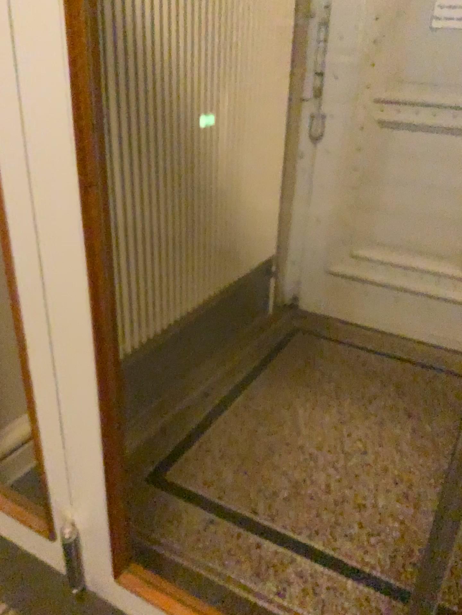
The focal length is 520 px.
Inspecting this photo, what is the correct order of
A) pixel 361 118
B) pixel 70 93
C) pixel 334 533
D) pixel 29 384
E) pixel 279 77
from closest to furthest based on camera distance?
pixel 70 93 → pixel 29 384 → pixel 334 533 → pixel 279 77 → pixel 361 118

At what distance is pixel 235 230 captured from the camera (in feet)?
8.28

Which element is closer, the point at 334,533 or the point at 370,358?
the point at 334,533

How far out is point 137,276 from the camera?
1.85 m

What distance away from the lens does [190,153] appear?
2.00 metres

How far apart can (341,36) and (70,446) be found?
2458 mm

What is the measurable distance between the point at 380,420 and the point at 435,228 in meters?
1.11

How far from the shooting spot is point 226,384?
2.51m

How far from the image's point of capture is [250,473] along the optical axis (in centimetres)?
197

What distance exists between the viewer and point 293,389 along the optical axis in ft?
8.20

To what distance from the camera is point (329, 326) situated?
305 centimetres

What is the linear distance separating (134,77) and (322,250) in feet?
5.73

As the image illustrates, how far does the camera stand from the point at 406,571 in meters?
1.62

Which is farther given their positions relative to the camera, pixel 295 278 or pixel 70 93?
pixel 295 278

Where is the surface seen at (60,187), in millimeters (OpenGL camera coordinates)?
(-249, 166, -763)

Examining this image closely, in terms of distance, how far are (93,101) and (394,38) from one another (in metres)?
2.32

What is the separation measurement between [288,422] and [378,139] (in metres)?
1.56

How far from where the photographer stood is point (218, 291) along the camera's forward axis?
2562mm

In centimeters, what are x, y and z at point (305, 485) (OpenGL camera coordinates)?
(28, -68, -193)

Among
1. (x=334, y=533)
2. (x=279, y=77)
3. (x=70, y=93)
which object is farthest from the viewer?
(x=279, y=77)

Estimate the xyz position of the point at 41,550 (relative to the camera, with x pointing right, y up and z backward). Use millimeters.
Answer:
(-457, -604, -1261)

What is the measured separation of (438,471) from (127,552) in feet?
4.02
